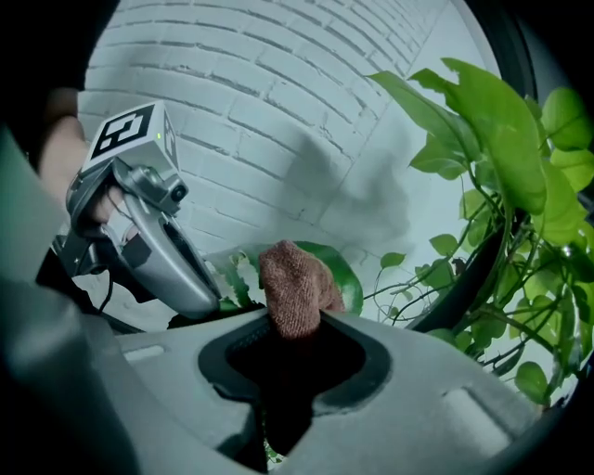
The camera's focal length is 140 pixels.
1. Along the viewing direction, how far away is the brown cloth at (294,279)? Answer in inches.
About 3.5 in
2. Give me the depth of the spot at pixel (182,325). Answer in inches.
About 3.1 in
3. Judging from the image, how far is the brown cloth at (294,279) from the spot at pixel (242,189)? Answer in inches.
About 10.3 in
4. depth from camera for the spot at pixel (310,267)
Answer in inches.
About 3.7 in
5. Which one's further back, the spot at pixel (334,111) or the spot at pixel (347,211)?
The spot at pixel (347,211)
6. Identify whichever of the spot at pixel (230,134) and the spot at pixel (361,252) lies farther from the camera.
The spot at pixel (361,252)
